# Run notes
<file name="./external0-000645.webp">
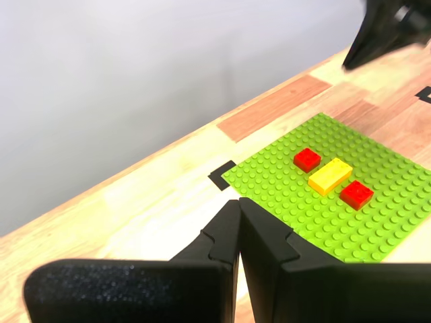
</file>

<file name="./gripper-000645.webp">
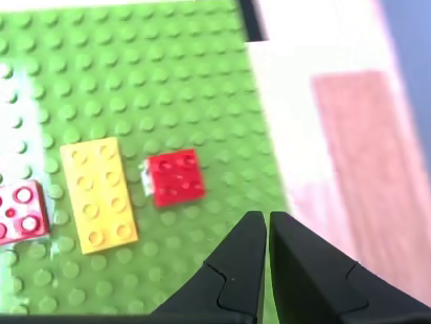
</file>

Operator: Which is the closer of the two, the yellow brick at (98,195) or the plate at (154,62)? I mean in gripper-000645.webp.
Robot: the yellow brick
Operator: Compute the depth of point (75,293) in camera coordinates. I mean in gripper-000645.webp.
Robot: approx. 25 cm
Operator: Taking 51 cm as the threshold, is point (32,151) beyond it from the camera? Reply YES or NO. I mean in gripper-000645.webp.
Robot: NO
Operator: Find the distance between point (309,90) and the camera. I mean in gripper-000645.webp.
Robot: approx. 33 cm
